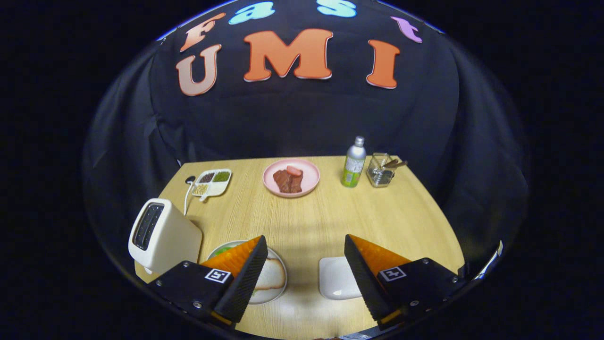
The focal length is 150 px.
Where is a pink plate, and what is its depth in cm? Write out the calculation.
Position in the image: (309, 181)
Opposite edges: (262, 178), (319, 178)
Span in the image = 319 - 262 = 57 px
True span ≈ 20.4 cm
Depth = focal length · true span / span in the image = 150 · 20.4 / 57 = 53.7 cm
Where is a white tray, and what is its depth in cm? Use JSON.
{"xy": [337, 278], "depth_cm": 26.6}
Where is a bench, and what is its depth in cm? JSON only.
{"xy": [302, 221], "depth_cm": 40.9}
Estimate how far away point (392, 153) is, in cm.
74.8
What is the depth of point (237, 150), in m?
0.774
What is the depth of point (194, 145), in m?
0.773
